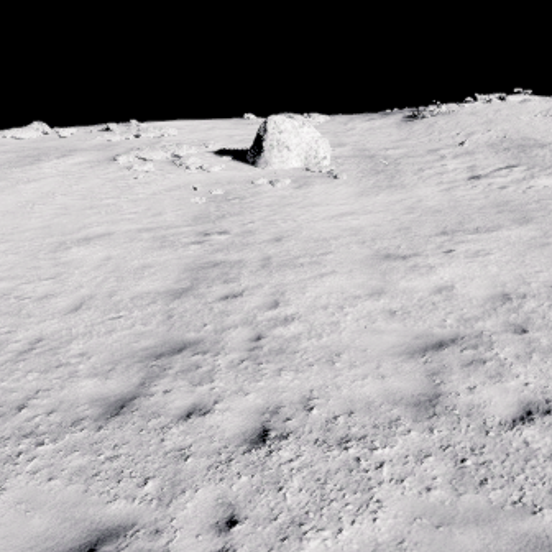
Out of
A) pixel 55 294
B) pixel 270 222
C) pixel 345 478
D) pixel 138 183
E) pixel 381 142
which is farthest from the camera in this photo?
pixel 381 142

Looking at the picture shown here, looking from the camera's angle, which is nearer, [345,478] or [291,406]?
[345,478]

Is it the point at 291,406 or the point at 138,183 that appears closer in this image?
the point at 291,406

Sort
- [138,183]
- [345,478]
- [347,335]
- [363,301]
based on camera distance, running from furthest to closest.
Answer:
[138,183], [363,301], [347,335], [345,478]

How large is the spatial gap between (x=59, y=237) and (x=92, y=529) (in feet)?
37.3

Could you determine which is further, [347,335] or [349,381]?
[347,335]

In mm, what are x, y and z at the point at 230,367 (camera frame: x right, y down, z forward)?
(-756, 1422, 8207)

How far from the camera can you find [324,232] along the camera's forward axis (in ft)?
48.4

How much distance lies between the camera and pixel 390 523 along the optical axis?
5.17 meters

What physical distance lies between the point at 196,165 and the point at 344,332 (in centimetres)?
1481

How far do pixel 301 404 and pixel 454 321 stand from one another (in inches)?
141

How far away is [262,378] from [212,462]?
1961mm

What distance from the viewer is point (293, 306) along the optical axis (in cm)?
1031

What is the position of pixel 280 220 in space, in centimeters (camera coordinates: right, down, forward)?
(1, -165, 1583)

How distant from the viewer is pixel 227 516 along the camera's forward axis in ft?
17.3

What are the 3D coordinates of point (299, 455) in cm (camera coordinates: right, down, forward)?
(23, 205, 612)

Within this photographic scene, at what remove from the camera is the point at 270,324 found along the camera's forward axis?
961cm

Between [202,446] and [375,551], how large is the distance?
2323 mm

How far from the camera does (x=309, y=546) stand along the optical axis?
4.92 metres

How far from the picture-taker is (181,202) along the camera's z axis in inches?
702

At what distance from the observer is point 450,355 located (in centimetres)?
822

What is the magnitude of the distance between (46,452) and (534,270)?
9655mm

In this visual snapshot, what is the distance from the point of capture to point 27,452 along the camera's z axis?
6.31 metres
